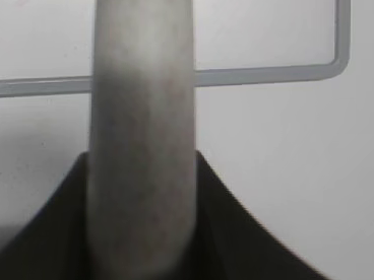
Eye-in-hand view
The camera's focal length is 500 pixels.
The z-distance from the camera to the knife handle at (x=142, y=119) is 8.4 centimetres.
Relative to the camera, the spot at (x=206, y=117) sits at a depth of 26.4 centimetres.
From the viewpoint of this photo, the spot at (x=210, y=48) is 25.1 centimetres away.
Along the camera's viewing axis, the spot at (x=235, y=57) is 25.5 centimetres out.
The camera is separated from the spot at (x=159, y=221) by 8.6 centimetres.
The spot at (x=66, y=0) is at a depth of 23.5 centimetres.
Seen from the camera, the spot at (x=260, y=72) lies at a depth of 25.8 centimetres.
